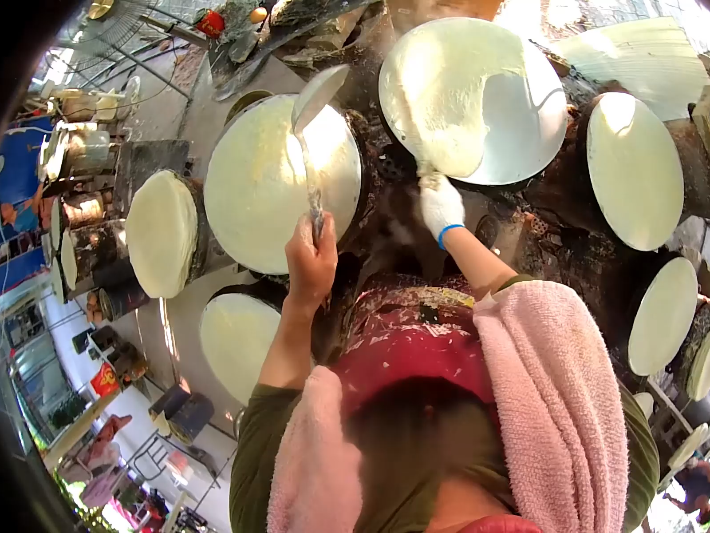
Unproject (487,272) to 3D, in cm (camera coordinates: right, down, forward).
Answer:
(19.1, 0.7, 36.2)

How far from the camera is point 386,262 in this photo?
1.314 meters

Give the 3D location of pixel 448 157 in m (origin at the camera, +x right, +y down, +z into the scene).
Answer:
(0.160, -0.198, 0.441)

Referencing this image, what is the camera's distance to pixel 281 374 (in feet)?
1.149

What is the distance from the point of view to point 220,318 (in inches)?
26.04

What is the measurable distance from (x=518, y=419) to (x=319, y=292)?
257 millimetres

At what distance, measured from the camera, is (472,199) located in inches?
45.32

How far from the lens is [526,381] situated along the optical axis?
173 millimetres

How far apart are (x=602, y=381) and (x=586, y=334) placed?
52 millimetres

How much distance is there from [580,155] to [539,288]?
0.419 metres

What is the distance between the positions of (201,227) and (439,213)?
2.117 feet

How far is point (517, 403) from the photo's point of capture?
15.6cm

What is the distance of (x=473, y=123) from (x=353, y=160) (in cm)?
23.4

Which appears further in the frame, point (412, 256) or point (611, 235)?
point (412, 256)

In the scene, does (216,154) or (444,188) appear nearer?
(444,188)

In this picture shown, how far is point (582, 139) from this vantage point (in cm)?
38.4

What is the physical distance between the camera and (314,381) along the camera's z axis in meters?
0.223

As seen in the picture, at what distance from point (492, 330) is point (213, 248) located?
804mm

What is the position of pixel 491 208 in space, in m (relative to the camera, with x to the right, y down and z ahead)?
(0.644, -0.286, 1.168)

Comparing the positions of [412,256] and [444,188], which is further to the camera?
[412,256]

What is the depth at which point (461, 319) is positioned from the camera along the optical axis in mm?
410
